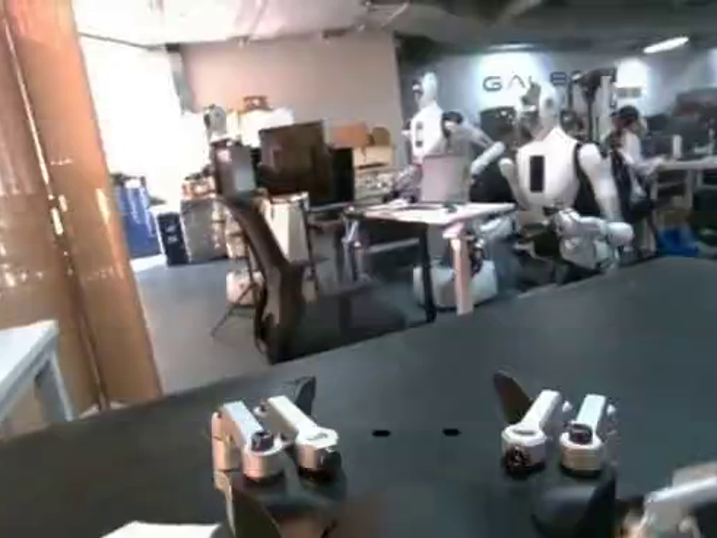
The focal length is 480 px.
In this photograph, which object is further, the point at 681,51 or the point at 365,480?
the point at 681,51

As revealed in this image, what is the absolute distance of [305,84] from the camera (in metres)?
5.93

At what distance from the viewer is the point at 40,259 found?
2.13 meters

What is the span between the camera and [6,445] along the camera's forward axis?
1.827ft

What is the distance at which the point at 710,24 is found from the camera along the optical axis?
490.8 centimetres

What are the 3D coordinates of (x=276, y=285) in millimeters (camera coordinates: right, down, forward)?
(-288, 60, 1737)

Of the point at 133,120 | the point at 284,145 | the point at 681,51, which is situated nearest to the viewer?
the point at 284,145

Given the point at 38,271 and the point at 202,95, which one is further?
the point at 202,95

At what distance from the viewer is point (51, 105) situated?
198.9 centimetres

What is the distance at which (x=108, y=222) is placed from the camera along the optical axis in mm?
1986

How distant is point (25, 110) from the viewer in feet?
6.88

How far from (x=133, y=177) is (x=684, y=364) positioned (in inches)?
251.08

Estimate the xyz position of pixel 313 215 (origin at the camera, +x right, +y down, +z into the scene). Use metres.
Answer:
(-0.247, -0.296, 2.701)

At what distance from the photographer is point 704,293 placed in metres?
0.67

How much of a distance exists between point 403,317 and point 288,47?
5.07 m

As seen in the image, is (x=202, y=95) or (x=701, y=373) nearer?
(x=701, y=373)

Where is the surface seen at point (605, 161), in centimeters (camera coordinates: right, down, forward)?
(97.5, -42.4, 184.6)

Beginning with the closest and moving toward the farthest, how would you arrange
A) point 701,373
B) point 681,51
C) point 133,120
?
point 701,373
point 681,51
point 133,120

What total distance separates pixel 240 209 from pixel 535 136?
1329 millimetres

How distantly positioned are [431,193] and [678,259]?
1446 mm

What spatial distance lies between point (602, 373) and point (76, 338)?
94.40 inches

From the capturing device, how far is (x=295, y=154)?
7.968 ft

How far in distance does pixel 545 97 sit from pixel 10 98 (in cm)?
222.1
